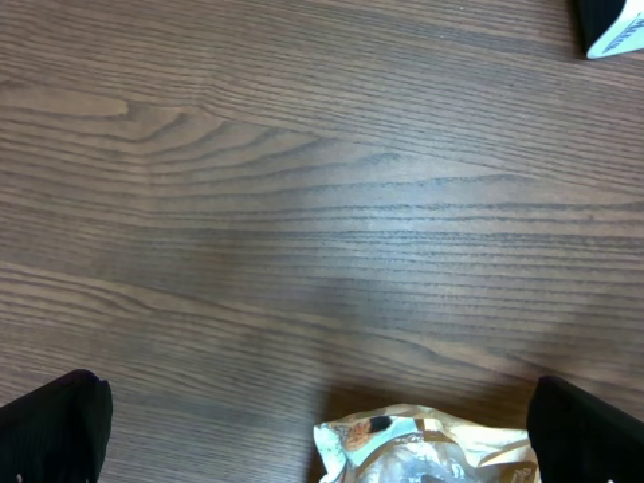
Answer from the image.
In three-dimensional space, how far apart are the spot at (x=113, y=42) and the spot at (x=175, y=137)? Tell me briefly.

~0.078 metres

Compared with the spot at (x=617, y=462), is the spot at (x=251, y=379) farther from the camera? Write 1 for yes and 0 for no.

1

Estimate the distance from the camera to the spot at (x=176, y=83). Tell me briefly.

Estimated at 0.294 metres.

The spot at (x=113, y=42) — depth? Tell me briefly.

0.293 metres, roughly.

Let me know the depth of the spot at (x=175, y=137). Tell me briefly.

Roughly 0.294 metres from the viewpoint.

How far into the scene is the spot at (x=234, y=384), counting from the camera? Tell me briefly.

Its depth is about 0.296 metres.

Give me the range from the camera to the spot at (x=334, y=417). Tell me briefly.

Approximately 0.298 metres.

